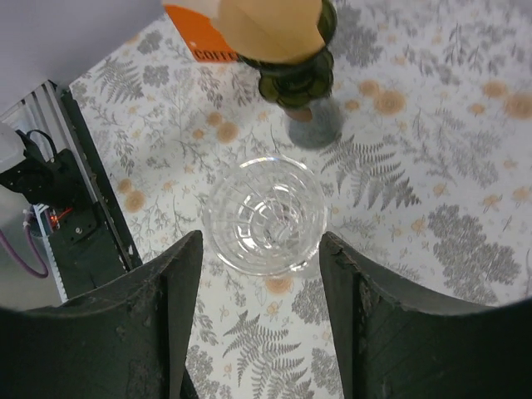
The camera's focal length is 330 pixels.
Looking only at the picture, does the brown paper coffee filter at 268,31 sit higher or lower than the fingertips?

higher

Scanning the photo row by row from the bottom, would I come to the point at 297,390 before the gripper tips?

yes

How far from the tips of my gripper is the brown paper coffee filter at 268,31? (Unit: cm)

22.2 centimetres

